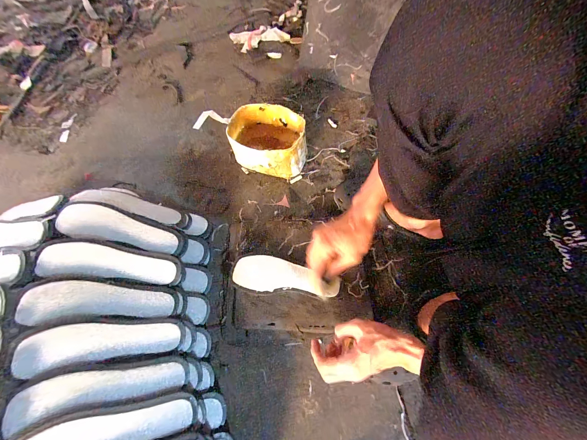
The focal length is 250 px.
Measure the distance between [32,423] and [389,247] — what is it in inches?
26.36

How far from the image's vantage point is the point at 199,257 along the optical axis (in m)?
0.561

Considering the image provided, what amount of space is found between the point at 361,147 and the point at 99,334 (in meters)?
0.723

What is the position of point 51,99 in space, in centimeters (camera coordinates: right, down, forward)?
(-83.4, -41.7, 85.6)

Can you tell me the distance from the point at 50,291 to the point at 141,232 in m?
0.165

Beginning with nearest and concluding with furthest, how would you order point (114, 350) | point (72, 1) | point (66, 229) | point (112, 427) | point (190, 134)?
point (112, 427)
point (114, 350)
point (66, 229)
point (190, 134)
point (72, 1)

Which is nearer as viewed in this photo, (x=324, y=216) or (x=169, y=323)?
(x=169, y=323)

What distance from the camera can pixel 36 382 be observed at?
0.372m

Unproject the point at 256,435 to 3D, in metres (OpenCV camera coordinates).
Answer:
(-0.067, 0.394, 0.453)

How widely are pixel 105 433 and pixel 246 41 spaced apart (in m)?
1.157

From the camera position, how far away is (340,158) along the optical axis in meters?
0.710

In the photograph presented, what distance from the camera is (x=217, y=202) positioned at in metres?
0.673

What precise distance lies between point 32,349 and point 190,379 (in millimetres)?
242

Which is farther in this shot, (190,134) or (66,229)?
(190,134)

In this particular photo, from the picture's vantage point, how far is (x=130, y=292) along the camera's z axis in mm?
457

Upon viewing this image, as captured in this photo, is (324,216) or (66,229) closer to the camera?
(66,229)

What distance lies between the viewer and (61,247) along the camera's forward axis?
1.490ft

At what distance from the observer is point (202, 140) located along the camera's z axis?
73.1cm

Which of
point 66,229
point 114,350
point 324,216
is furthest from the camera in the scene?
point 324,216

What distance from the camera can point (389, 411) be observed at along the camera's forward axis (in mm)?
471

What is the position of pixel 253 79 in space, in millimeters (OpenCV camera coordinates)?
(-139, -496, 873)

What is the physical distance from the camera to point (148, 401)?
397 mm

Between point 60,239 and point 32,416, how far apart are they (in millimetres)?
271
